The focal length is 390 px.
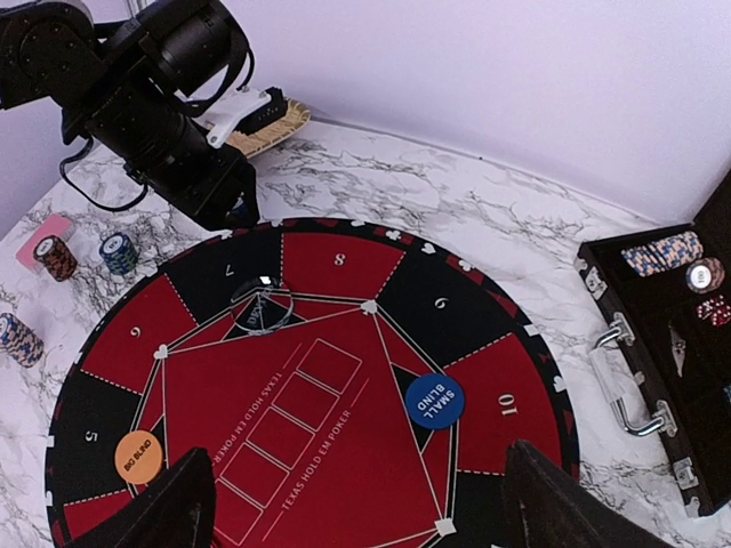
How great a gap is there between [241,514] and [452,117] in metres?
0.517

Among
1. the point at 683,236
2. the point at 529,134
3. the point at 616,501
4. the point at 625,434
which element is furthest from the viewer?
the point at 529,134

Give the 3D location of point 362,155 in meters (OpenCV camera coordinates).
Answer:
(0.009, -0.155, 0.515)

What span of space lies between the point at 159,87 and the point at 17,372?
1.182 feet

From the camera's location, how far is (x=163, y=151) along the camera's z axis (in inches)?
10.01

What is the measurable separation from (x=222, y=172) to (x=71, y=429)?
283mm

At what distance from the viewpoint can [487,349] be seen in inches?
13.01

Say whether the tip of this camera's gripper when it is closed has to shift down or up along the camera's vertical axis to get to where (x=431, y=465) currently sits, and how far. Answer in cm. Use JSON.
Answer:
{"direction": "down", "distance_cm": 9.6}

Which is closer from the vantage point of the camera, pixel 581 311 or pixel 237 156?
pixel 237 156

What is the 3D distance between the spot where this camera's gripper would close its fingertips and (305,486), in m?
0.209

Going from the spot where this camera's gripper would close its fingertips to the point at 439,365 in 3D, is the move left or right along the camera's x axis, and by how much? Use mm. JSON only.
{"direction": "right", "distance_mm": 70}

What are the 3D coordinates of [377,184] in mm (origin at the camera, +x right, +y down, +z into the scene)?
(27, -107, 476)

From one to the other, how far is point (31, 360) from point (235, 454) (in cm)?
27.2

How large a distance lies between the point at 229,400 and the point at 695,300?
1.643 feet

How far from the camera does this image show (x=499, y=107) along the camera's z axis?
458mm

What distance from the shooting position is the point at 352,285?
14.99 inches

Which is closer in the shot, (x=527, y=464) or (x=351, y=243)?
(x=527, y=464)

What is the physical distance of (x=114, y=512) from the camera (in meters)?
0.244

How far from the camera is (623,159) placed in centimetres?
41.3

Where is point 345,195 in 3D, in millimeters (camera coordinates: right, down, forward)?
(-12, -90, 466)

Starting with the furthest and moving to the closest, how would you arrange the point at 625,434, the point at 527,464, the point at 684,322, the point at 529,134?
the point at 529,134, the point at 684,322, the point at 625,434, the point at 527,464

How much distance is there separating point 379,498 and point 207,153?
0.978ft

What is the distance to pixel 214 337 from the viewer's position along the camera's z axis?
13.78 inches

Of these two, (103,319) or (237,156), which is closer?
(237,156)

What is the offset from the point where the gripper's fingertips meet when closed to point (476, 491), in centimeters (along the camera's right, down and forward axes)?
(9.0, 11.4, 16.2)

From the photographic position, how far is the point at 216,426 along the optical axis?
0.971 feet

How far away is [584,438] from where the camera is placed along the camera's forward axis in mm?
273
